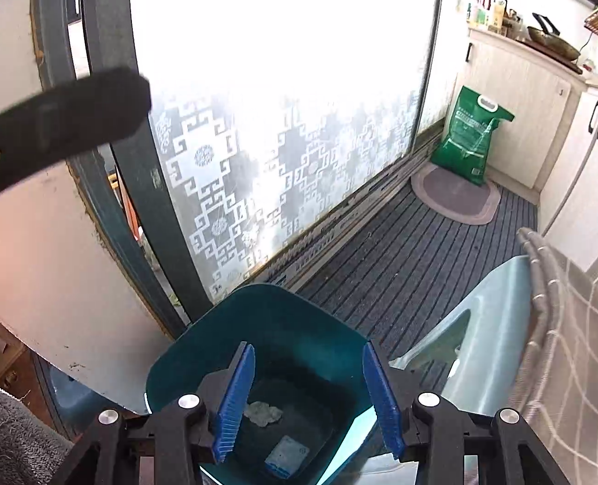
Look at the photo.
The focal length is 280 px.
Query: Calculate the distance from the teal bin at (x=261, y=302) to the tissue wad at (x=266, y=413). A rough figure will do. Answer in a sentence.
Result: They're about 0.26 m apart.
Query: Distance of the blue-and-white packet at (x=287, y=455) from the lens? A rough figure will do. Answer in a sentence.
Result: The blue-and-white packet at (x=287, y=455) sits about 0.39 m away.
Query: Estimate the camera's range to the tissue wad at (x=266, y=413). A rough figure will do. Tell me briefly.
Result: Somewhere near 0.45 m.
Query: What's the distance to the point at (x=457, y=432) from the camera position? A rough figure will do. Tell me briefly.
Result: 0.05 m, roughly.
